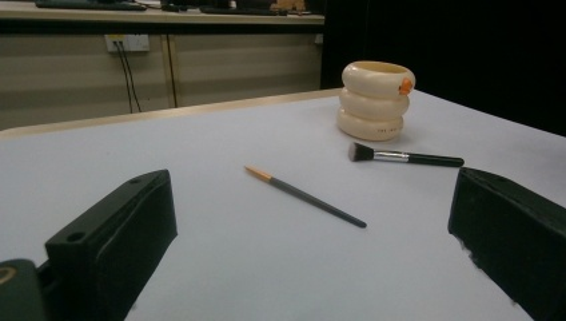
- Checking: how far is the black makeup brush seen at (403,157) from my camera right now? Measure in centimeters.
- 37.4 centimeters.
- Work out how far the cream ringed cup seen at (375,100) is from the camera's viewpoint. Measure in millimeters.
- 397 millimeters.
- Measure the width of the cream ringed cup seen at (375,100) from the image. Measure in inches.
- 3.9 inches.
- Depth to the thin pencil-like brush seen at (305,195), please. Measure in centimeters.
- 29.5 centimeters.
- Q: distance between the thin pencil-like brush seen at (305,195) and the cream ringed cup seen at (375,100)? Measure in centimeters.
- 18.8 centimeters.
